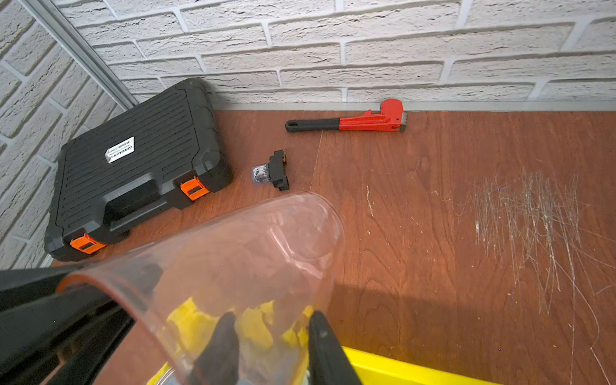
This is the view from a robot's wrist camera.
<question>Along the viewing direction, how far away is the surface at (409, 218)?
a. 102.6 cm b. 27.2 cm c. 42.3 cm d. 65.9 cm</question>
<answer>c. 42.3 cm</answer>
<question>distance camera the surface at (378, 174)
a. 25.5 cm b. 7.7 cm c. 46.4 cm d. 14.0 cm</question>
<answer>c. 46.4 cm</answer>
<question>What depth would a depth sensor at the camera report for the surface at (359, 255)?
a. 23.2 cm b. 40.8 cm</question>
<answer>b. 40.8 cm</answer>
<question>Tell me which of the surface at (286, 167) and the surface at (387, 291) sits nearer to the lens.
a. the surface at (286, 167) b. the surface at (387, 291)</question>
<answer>b. the surface at (387, 291)</answer>
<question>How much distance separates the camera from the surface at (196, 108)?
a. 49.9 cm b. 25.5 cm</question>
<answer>a. 49.9 cm</answer>
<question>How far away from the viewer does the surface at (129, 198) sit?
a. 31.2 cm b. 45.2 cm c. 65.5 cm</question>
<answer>b. 45.2 cm</answer>
